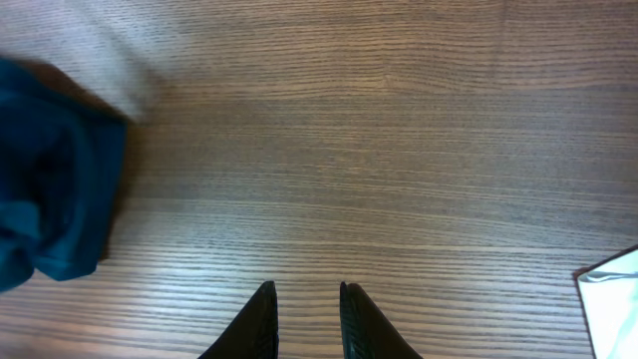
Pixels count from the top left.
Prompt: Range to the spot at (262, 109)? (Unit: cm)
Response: Its depth is about 25.2 cm.

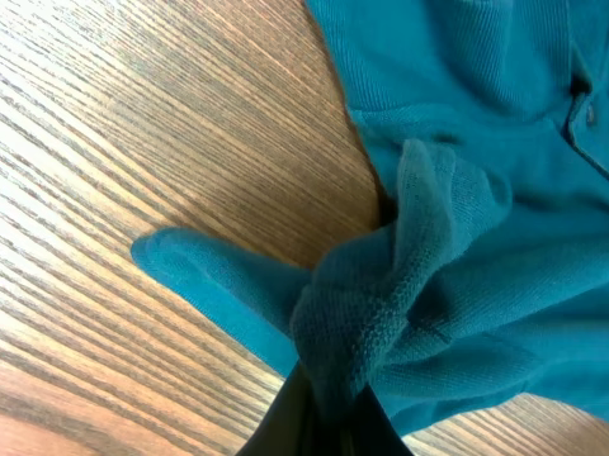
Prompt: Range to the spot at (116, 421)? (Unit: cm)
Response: Its depth is about 19.5 cm.

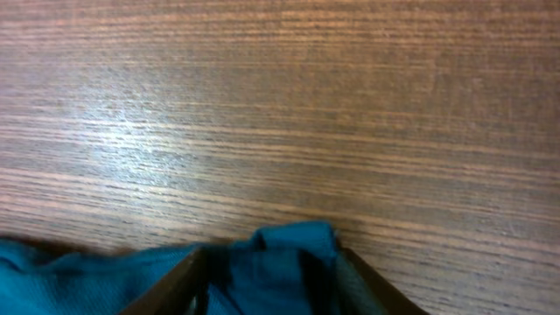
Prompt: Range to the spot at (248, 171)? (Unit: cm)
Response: Its depth is about 10.6 cm.

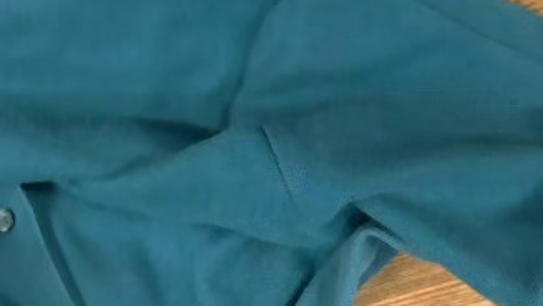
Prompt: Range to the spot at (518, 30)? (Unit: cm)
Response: Its depth is about 24.4 cm.

